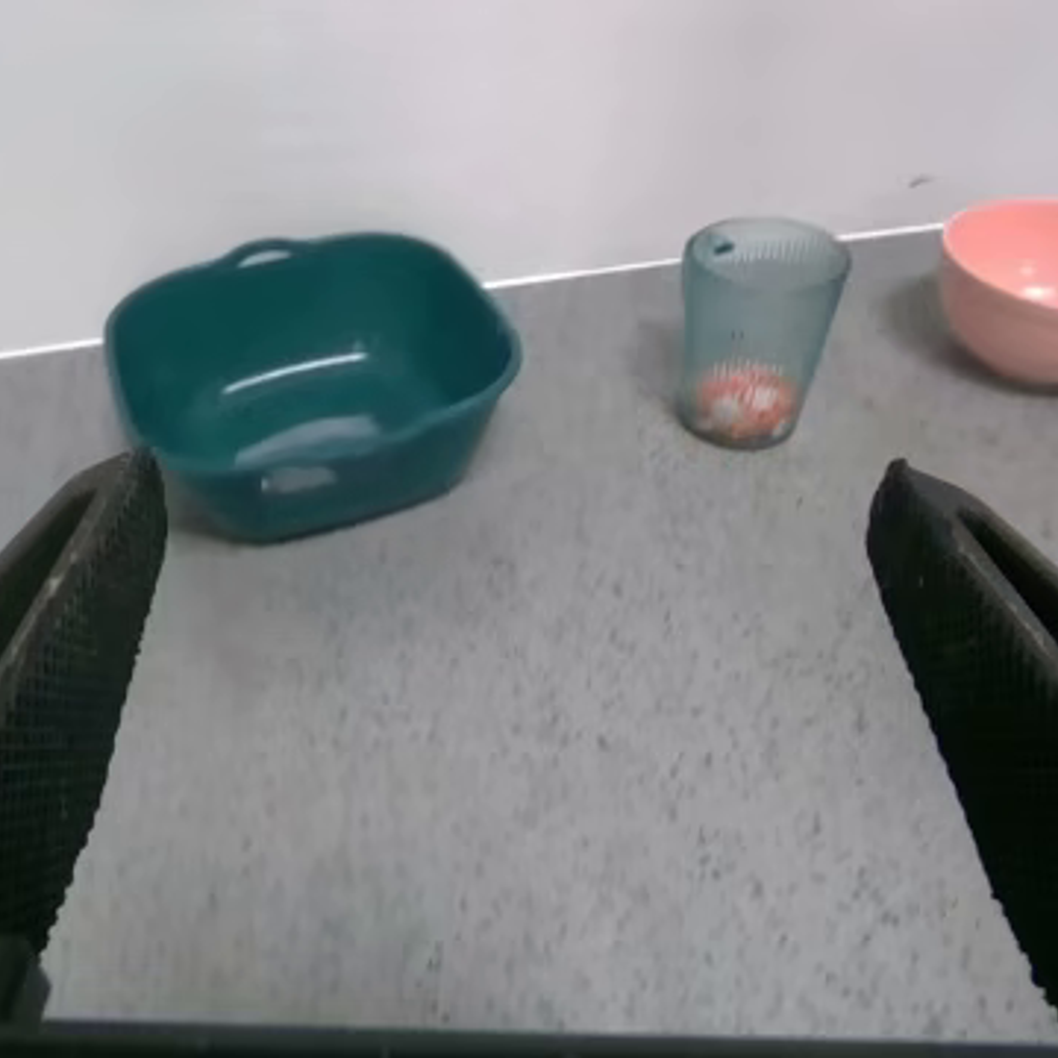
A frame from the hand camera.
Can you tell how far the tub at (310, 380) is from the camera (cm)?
About 61.4cm.

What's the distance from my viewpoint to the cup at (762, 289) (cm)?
About 47.7cm.

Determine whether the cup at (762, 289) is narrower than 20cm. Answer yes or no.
Yes.

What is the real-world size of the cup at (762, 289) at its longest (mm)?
About 131mm.

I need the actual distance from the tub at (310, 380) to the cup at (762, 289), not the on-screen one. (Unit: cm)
About 28.2cm.

